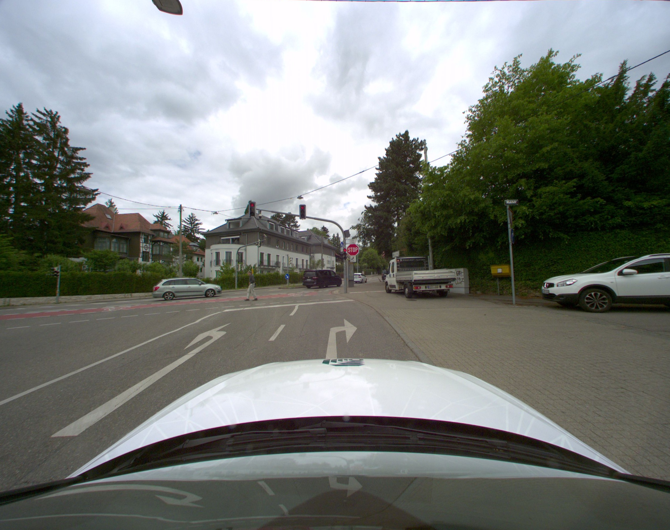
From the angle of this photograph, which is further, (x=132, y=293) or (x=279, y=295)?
(x=132, y=293)

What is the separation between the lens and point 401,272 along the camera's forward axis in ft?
44.0

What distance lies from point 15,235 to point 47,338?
1424 inches

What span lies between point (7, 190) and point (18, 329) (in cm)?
3601

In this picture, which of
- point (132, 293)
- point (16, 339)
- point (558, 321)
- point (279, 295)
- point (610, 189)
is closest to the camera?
point (558, 321)

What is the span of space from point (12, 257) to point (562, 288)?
41.4 m

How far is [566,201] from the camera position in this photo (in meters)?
9.42

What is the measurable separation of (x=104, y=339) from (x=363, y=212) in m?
25.4

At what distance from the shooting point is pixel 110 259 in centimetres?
3231

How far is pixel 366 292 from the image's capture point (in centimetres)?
1715

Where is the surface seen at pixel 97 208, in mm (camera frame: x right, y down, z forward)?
(-47262, -10482, 48957)

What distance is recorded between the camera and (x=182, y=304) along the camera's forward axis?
13220 millimetres

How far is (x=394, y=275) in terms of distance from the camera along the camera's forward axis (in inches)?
578

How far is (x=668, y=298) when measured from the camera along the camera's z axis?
665cm

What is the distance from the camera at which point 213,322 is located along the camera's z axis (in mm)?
7658

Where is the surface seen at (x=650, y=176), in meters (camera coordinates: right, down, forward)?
(10.97, -3.03, 8.86)

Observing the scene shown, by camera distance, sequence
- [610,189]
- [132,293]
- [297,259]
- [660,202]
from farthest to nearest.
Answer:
[297,259] > [132,293] > [610,189] > [660,202]

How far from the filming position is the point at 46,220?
30.1 metres

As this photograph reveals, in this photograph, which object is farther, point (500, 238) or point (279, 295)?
point (279, 295)

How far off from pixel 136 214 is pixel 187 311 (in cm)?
5503

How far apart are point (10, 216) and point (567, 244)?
1956 inches

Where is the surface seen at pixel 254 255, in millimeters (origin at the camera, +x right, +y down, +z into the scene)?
(-14829, -1310, 43740)

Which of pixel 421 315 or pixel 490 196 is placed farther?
pixel 490 196
